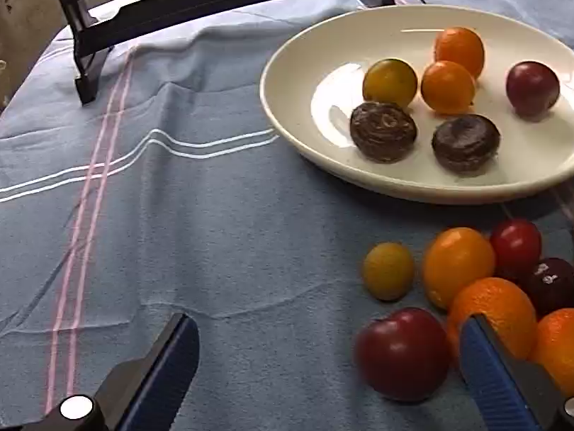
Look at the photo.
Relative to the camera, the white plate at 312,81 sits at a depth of 33 cm.
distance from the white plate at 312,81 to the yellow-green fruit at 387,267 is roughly 19 cm
